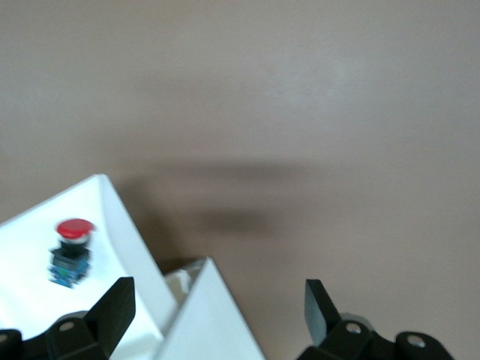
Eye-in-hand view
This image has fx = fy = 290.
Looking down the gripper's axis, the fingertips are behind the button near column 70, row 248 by 18.7 cm.
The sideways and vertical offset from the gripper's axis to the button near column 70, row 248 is 19.7 cm to the left and 4.5 cm down.
